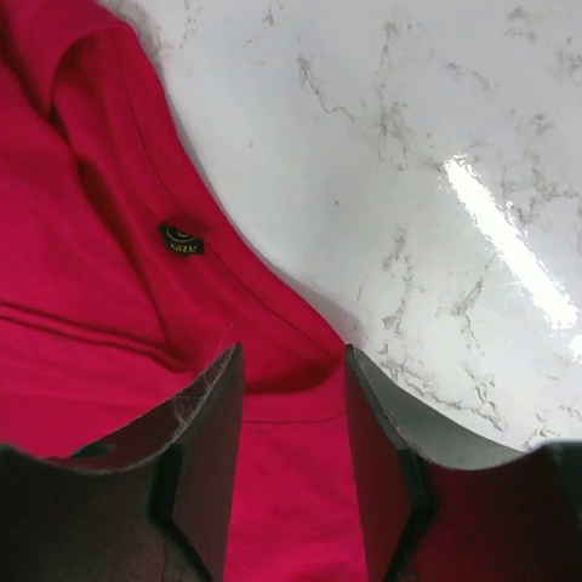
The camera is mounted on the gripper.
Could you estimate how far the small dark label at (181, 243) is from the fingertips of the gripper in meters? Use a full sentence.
The small dark label at (181, 243) is located 0.068 m from the end effector's fingertips.

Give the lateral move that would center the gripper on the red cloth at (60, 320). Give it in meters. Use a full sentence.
Measured left/right from the fingertips, the red cloth at (60, 320) sits 0.106 m left.

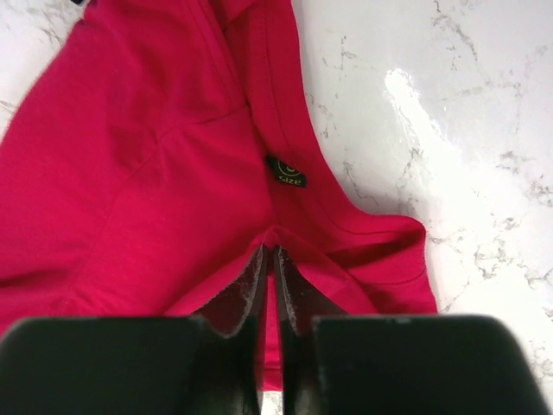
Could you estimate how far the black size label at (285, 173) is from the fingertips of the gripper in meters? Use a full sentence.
The black size label at (285, 173) is located 0.041 m from the end effector's fingertips.

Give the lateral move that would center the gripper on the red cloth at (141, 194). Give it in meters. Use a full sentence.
Measured left/right from the fingertips, the red cloth at (141, 194) sits 0.071 m left.

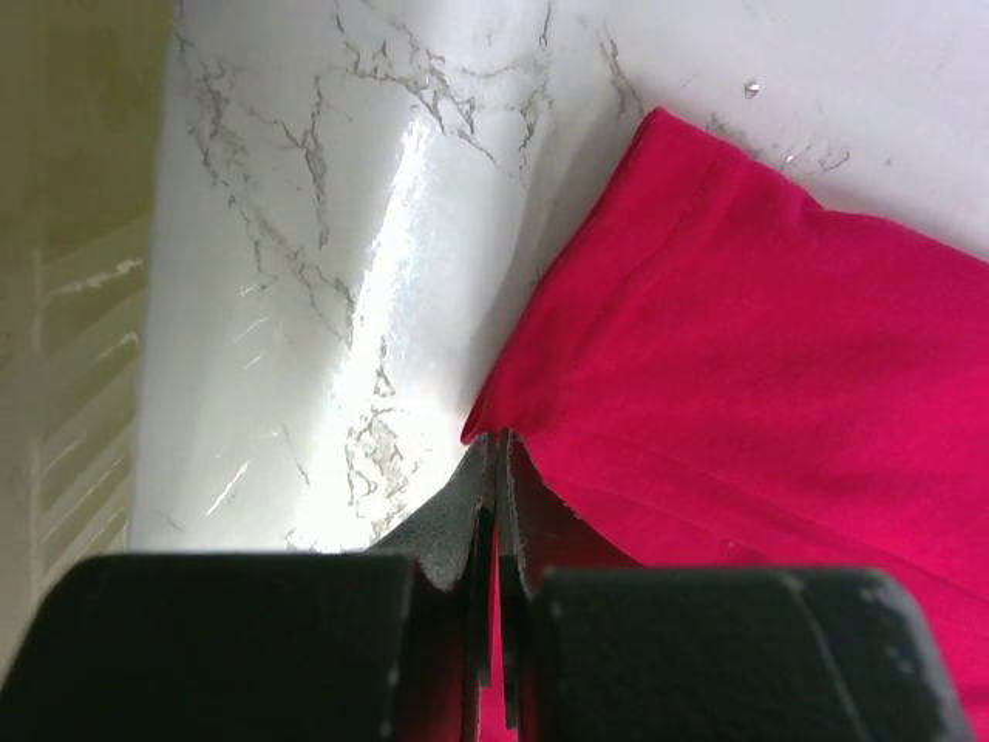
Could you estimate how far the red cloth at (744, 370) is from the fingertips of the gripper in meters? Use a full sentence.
The red cloth at (744, 370) is located 0.065 m from the end effector's fingertips.

